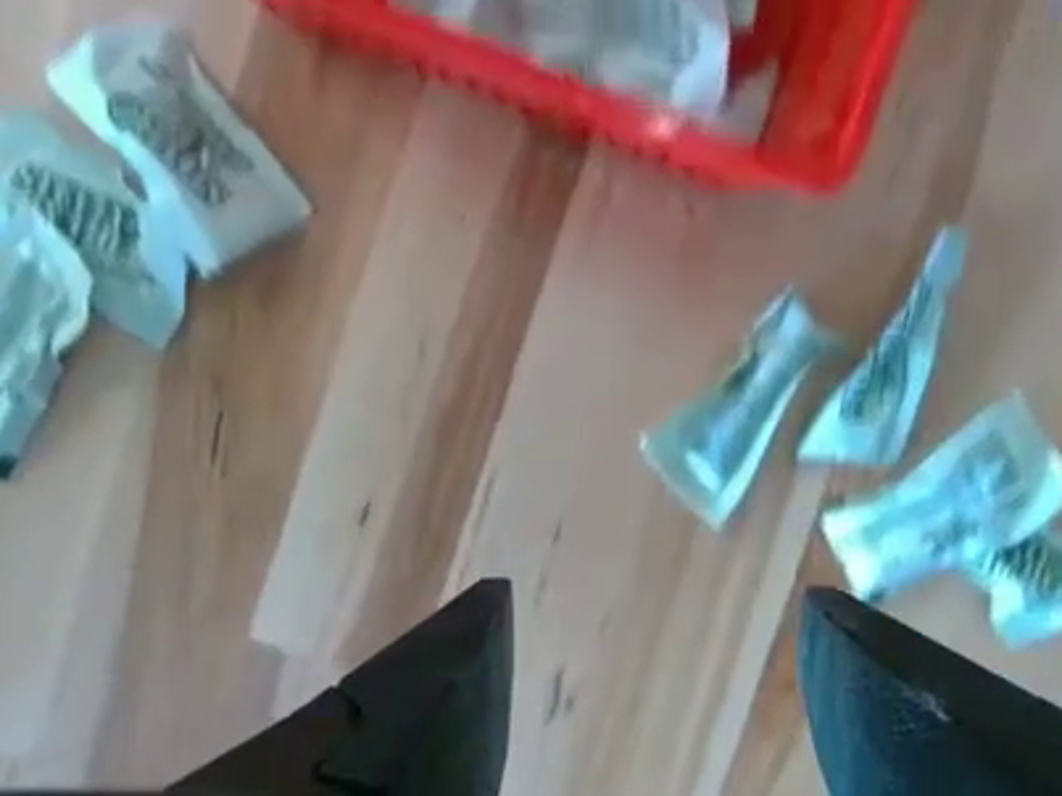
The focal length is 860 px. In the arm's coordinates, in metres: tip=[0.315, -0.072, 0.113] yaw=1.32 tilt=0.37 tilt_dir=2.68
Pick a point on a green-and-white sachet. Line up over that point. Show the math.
Green-and-white sachet: at (25, 172)
Going straight down, the gripper lands at: (597, 558)
Offset right in the picture ≈ -0.141 m
Offset up in the picture ≈ 0.097 m
Picture right, in the arm's axes = (cos(yaw), sin(yaw)) = (cos(1.32), sin(1.32)) = (0.248, 0.969)
Picture up, in the arm's axes = (-sin(yaw), cos(yaw)) = (-0.969, 0.248)
Move = offset right · picture right + offset up · picture up = -0.141 · (0.248, 0.969) + 0.097 · (-0.969, 0.248) = (-0.129, -0.113) m
New position = tip + move = (0.315, -0.072) + (-0.129, -0.113) = (0.186, -0.185) m
Distance to move = √((-0.129)² + (-0.113)²) = 0.171 m
Lined up already (within 0.02 m)? 0.171 ≥ 0.02, so no
